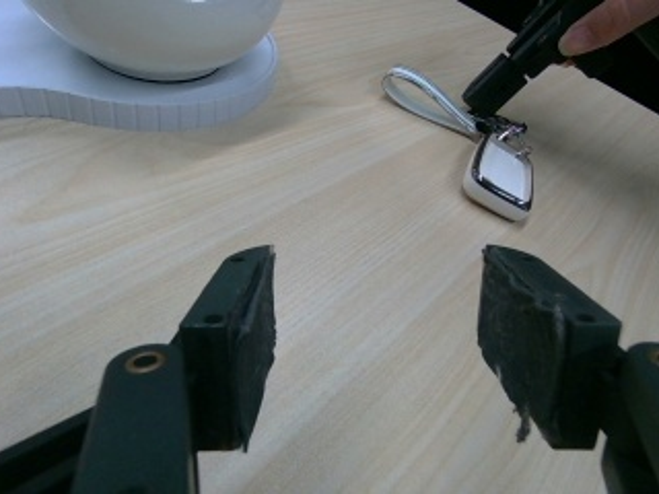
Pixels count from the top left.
Find the distance between the spot at pixel <64, 108> and the spot at pixel <303, 476>. (Unit: inches)
About 7.9 inches
How far off is the spot at pixel <466, 204> from whoever took this picture, in inches?
About 10.2 inches
Compare the depth of the spot at pixel <303, 476> and the spot at pixel <464, 124>. Which is farther?
The spot at pixel <464, 124>
Is it the spot at pixel <639, 147> or the spot at pixel <64, 108> that's farther from the camera?
The spot at pixel <639, 147>
From the camera, how far is the spot at pixel <75, 254>, in inches?
About 6.9 inches
In this picture, how far from the camera is the spot at pixel <330, 297>, in inches?
About 7.5 inches
